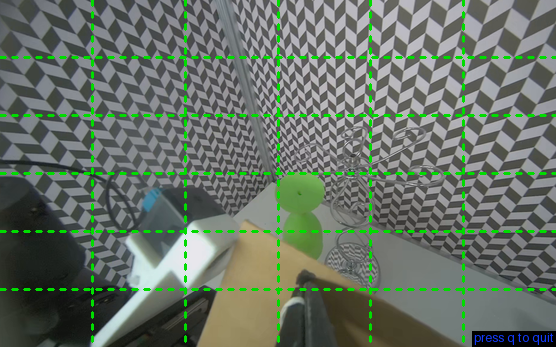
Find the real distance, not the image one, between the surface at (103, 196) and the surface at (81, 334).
~476 mm

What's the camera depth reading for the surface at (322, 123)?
~568 mm

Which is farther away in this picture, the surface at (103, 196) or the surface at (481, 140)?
the surface at (103, 196)

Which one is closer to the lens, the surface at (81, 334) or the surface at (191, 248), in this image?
the surface at (191, 248)

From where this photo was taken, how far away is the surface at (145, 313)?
~116 mm

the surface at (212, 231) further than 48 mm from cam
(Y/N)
Y

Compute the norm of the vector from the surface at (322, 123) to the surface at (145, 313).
~537 mm

